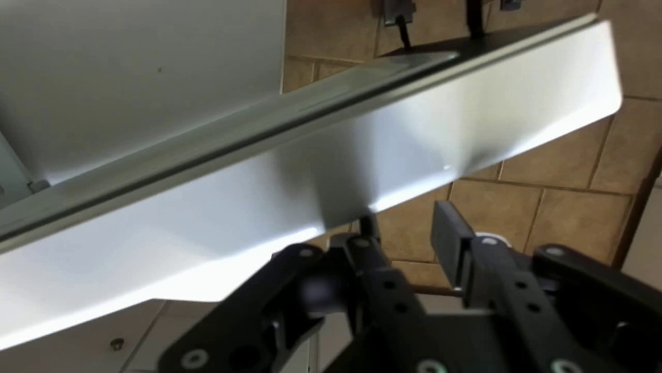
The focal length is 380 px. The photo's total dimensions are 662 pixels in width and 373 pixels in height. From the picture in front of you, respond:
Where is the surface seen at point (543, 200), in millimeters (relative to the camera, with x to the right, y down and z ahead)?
(690, 45, 1246)

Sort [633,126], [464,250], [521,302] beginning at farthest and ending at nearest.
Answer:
1. [633,126]
2. [464,250]
3. [521,302]

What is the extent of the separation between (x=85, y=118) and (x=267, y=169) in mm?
385

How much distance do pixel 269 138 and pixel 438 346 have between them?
0.304 ft

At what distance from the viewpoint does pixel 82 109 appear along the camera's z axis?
0.418 meters

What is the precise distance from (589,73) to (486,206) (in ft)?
3.900

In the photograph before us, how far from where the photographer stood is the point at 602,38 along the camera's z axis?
134 mm

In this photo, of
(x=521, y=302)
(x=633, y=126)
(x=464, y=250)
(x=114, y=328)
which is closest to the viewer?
(x=521, y=302)

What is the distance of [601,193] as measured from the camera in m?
1.238

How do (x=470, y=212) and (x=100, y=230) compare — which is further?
(x=470, y=212)

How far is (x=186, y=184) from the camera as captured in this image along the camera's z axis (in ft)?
0.444

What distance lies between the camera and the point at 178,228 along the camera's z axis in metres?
0.142

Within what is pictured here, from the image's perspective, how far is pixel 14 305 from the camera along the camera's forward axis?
0.147 m

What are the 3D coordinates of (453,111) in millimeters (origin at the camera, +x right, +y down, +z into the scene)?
(44, -27, 139)

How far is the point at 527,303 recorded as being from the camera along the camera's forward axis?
9.0cm

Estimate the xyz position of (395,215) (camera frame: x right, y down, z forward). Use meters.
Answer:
(0.204, 0.095, 1.251)

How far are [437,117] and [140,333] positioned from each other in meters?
1.038

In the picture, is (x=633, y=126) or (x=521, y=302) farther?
(x=633, y=126)

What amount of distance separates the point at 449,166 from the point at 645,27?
1.339m

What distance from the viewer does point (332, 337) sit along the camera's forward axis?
1012 mm

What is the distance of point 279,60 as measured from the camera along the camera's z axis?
40.4 centimetres

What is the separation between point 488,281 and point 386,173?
56mm

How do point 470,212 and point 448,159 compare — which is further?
point 470,212
